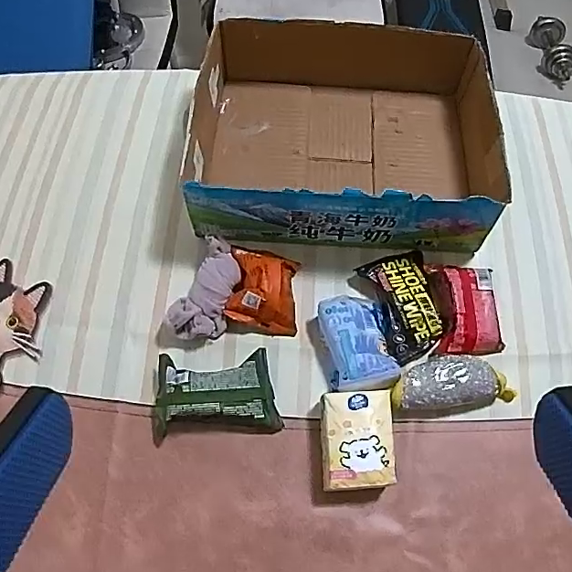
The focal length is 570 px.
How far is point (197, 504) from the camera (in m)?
0.408
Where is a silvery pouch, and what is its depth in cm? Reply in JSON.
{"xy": [448, 383], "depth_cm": 46.1}
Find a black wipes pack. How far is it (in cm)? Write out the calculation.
Location: (408, 308)
Opposite edges: (385, 256), (426, 355)
Span in pixels = √((426 − 385)² + (355 − 256)²) = 107 px
True span ≈ 9.9 cm
Depth = focal length × true span / span in pixels = 570 × 9.9 / 107 = 52.7 cm
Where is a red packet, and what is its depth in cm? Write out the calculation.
Location: (465, 311)
Opposite edges: (461, 265), (470, 355)
Span in pixels = √((470 − 461)² + (355 − 265)²) = 90 px
True span ≈ 8.1 cm
Depth = focal length × true span / span in pixels = 570 × 8.1 / 90 = 51.3 cm
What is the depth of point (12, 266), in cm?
50.1
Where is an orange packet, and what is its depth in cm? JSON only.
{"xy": [264, 301], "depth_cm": 49.6}
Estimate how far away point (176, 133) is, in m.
0.596
